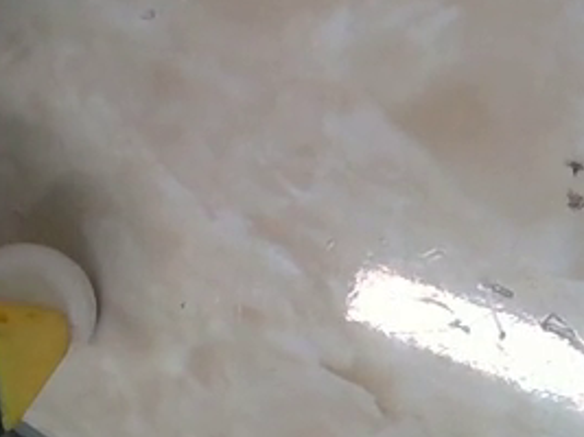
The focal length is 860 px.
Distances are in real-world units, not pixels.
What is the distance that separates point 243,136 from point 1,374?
0.106 m

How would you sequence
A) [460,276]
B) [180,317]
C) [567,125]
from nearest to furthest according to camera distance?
[567,125] → [460,276] → [180,317]

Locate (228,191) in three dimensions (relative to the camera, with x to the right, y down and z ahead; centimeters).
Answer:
(-2.0, -0.9, 26.6)

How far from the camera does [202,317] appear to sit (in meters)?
0.283

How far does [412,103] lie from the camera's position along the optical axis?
0.733 feet

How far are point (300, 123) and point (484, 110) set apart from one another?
0.180ft

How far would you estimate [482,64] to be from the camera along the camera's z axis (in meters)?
0.210

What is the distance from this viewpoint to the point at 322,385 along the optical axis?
26.0 centimetres

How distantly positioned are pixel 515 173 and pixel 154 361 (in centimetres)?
14.8

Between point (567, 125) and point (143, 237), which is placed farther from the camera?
point (143, 237)

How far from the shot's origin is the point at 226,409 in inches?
11.22

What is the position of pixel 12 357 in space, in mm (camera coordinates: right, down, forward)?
(-88, 44, 269)

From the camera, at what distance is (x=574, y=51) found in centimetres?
19.7

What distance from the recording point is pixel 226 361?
0.281m

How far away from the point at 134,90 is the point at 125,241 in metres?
0.053

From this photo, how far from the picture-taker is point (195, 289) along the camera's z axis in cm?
28.2

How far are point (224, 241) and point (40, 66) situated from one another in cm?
9.9

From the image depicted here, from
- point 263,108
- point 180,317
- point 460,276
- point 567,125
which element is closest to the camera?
point 567,125

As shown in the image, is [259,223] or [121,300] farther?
[121,300]

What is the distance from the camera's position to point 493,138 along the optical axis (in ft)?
0.698

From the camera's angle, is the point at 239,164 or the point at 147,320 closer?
the point at 239,164

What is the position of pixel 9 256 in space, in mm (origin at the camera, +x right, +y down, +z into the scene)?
(-97, 13, 292)

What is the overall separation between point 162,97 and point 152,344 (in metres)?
0.087
